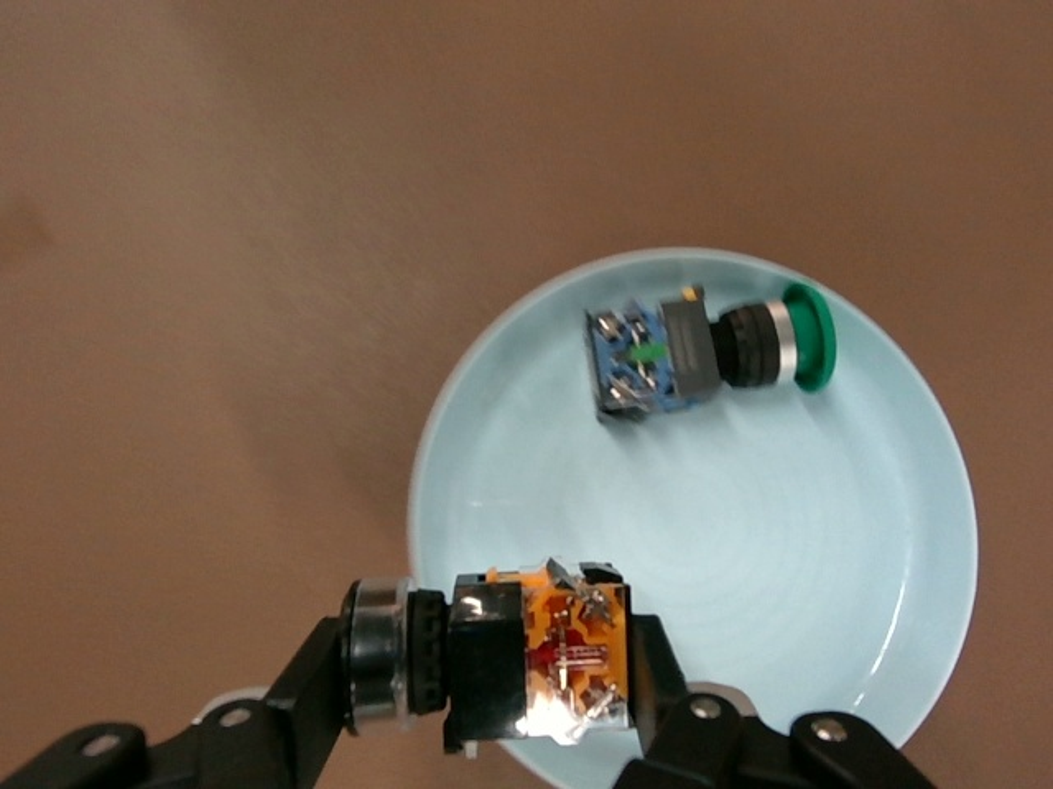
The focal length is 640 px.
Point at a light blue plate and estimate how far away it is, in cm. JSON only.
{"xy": [795, 526], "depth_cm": 22.3}
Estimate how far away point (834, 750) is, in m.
0.097
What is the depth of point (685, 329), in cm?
20.5
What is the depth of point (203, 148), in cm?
25.2
